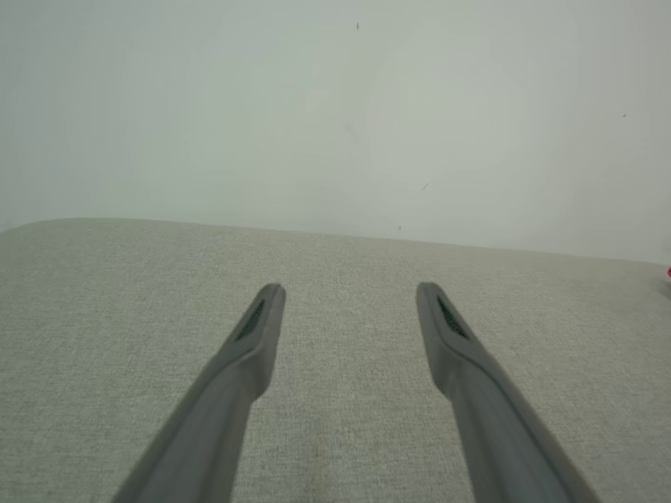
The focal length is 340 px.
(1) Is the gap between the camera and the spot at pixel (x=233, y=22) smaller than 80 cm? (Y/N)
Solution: Y
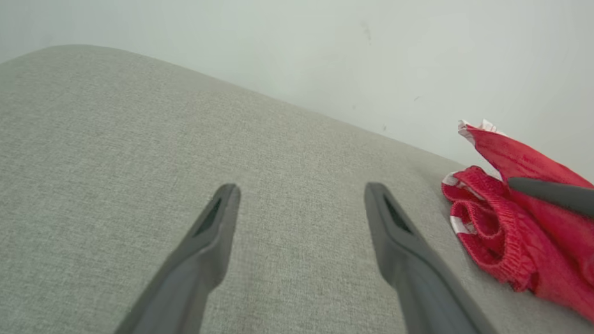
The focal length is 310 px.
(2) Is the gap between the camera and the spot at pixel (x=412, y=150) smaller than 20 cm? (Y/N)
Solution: N
